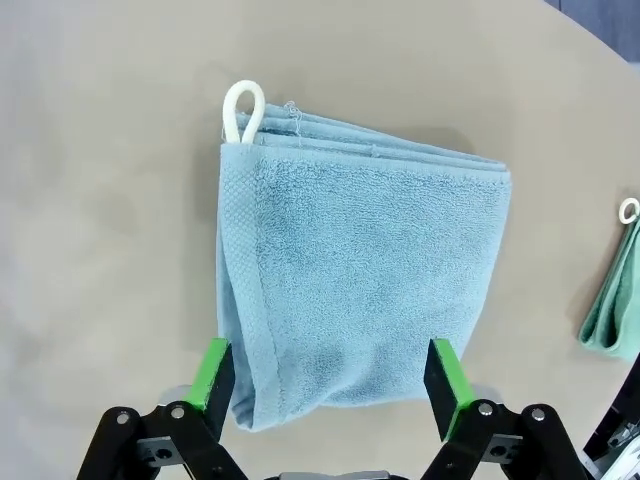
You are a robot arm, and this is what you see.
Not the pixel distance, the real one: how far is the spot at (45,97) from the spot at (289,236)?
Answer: A straight line from the spot at (45,97) to the spot at (289,236) would be 16.6 cm long.
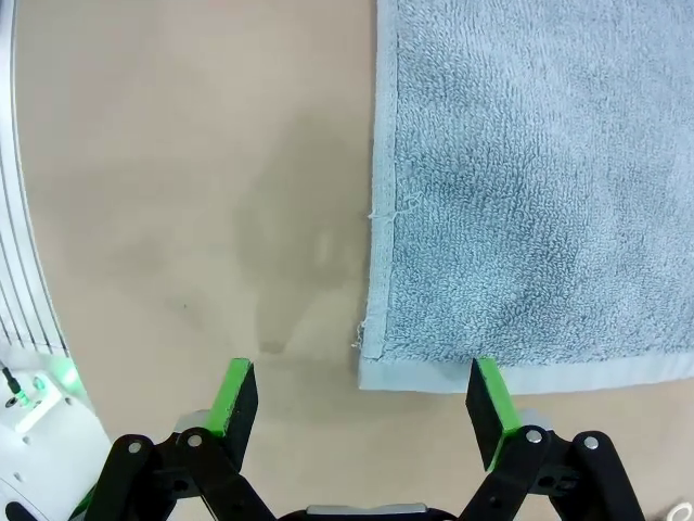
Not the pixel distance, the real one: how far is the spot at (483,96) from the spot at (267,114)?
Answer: A straight line from the spot at (483,96) to the spot at (267,114) would be 7.1 cm long.
